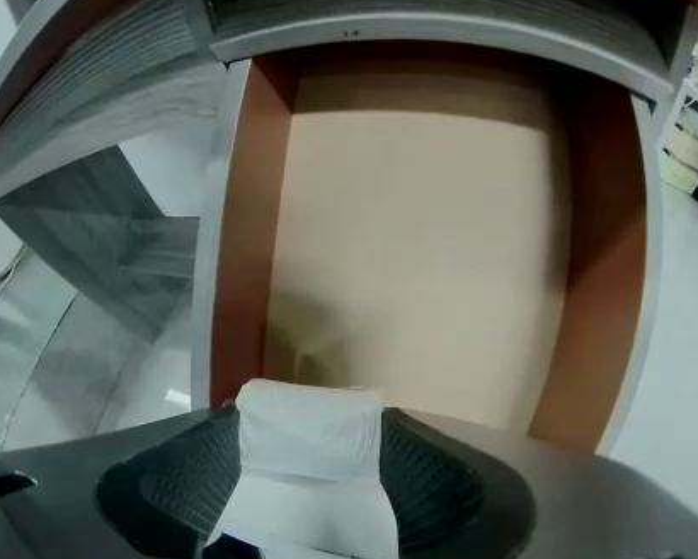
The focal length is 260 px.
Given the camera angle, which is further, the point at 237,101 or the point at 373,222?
the point at 373,222

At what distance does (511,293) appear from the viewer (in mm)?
123

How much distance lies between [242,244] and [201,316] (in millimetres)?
35

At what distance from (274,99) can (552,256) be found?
16.3 centimetres

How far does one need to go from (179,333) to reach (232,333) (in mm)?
781

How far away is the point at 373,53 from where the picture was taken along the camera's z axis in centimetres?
12.4

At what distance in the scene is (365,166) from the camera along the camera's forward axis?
128 millimetres

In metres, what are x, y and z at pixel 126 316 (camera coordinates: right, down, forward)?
(-0.644, 0.109, 0.582)

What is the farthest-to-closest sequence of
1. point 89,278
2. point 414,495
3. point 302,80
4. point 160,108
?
point 89,278, point 302,80, point 160,108, point 414,495

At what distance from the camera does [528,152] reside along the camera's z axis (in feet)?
0.385

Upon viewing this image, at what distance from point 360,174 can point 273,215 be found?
5.0cm

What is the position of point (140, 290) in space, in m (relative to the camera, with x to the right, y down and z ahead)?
(-0.622, 0.033, 0.620)

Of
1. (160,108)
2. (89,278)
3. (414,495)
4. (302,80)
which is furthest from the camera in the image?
(89,278)

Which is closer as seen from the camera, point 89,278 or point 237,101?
point 237,101

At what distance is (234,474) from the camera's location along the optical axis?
8.3 centimetres

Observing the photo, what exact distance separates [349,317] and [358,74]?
14.0 cm

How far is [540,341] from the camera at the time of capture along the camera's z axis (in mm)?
123

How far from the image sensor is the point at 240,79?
84mm

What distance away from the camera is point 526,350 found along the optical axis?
124 mm

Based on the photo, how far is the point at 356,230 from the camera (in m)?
0.129

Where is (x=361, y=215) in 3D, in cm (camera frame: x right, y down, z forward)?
(0.7, -3.3, 12.9)

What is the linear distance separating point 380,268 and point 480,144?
8.6 cm

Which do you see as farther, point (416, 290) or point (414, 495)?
point (416, 290)
